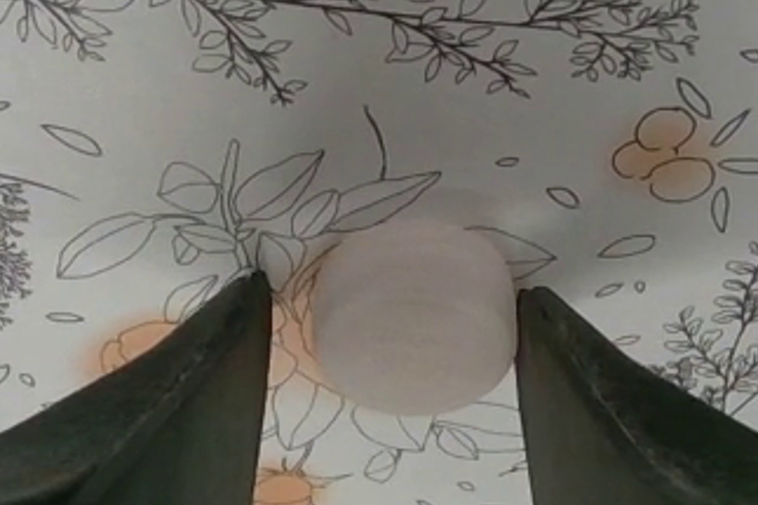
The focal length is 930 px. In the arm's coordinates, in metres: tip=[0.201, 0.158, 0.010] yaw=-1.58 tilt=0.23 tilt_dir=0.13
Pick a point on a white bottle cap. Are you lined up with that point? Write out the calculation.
White bottle cap: pixel (409, 315)
Spot straight below the gripper: (390, 300)
Error right in the image: about 0.003 m
Error up in the image: about 0.004 m
Image right, in the arm's axes = (cos(yaw), sin(yaw)) = (cos(-1.58), sin(-1.58)) = (-0.009, -1.000)
Image up, in the arm's axes = (-sin(yaw), cos(yaw)) = (1.000, -0.009)
Move = error right * image right + error up * image up = 0.003 * (-0.009, -1.000) + 0.004 * (1.000, -0.009) = (0.004, -0.003) m
Goal = tip + move = (0.201, 0.158) + (0.004, -0.003) = (0.205, 0.155) m
Length of the move = sqrt(0.004^2 + (-0.003)^2) = 0.005 m
Lined up (within 0.02 m)? 0.005 < 0.02, so yes
